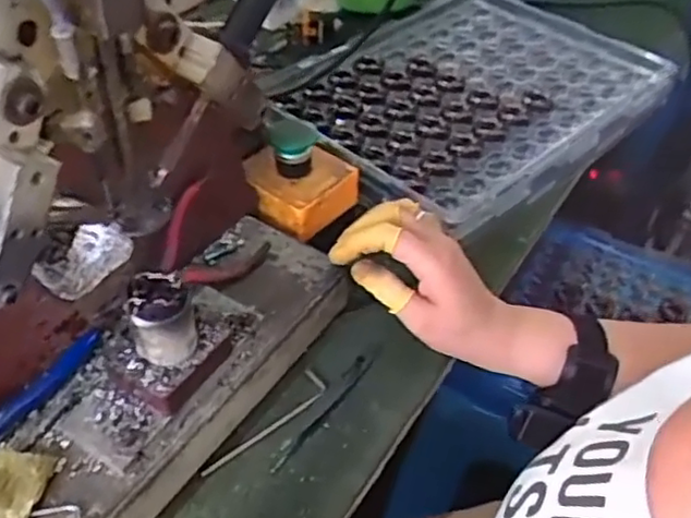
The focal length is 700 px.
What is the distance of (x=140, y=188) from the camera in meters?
0.329

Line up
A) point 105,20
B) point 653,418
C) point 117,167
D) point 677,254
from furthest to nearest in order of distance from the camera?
point 677,254 > point 653,418 > point 117,167 > point 105,20

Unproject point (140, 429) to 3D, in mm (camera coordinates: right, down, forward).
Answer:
(-115, 95, 387)

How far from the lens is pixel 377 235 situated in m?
0.473

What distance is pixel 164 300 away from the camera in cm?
36.8

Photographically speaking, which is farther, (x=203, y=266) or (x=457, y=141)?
(x=457, y=141)

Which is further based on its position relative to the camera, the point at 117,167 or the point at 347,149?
the point at 347,149

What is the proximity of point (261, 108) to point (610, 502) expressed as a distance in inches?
9.82

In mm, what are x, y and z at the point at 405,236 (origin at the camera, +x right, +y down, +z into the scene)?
(41, -15, 474)

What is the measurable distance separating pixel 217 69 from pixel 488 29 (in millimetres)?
572

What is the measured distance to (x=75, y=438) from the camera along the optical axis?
1.272 ft

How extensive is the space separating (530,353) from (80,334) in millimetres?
299

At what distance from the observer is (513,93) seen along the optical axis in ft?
2.348

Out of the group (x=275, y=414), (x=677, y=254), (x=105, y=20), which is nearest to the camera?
(x=105, y=20)

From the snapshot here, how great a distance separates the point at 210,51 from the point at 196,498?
0.871 feet

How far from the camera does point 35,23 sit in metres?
0.262

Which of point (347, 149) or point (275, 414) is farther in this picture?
point (347, 149)

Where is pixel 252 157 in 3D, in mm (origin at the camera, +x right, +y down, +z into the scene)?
(-74, -80, 549)

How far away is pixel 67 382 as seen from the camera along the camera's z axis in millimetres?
421

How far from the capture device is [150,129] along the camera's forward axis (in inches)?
12.34

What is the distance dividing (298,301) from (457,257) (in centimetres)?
11.5

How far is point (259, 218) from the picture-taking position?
549mm

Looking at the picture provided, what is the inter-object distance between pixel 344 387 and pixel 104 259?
0.608 ft
